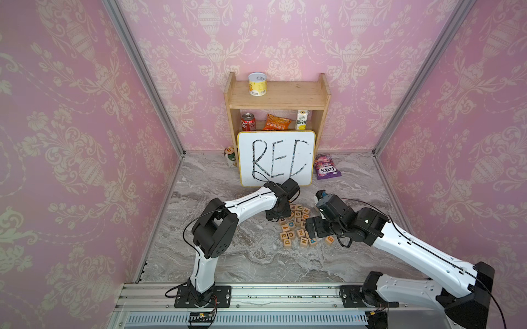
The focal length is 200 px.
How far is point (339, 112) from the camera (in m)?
1.053
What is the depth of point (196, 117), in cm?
108.1
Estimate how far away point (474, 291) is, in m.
0.385
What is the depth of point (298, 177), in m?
0.990
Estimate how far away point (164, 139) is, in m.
1.099
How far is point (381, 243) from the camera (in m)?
0.477
